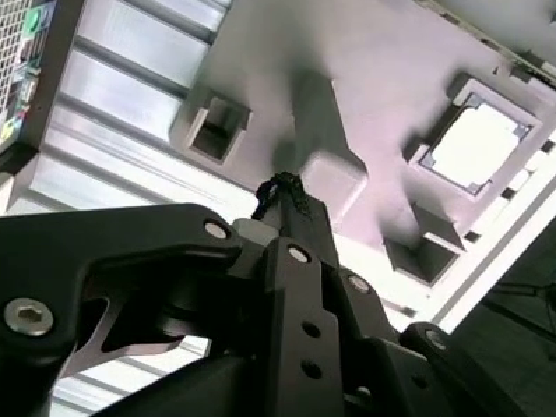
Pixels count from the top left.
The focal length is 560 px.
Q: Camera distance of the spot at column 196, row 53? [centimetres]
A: 35.5 centimetres.
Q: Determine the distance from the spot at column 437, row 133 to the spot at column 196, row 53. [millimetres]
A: 164 millimetres.
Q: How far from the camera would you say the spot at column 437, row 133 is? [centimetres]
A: 37.2 centimetres.
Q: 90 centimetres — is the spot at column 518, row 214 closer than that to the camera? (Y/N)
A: Y.
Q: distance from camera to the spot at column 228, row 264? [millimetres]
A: 114 millimetres.
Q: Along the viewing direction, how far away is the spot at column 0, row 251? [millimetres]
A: 81 millimetres.
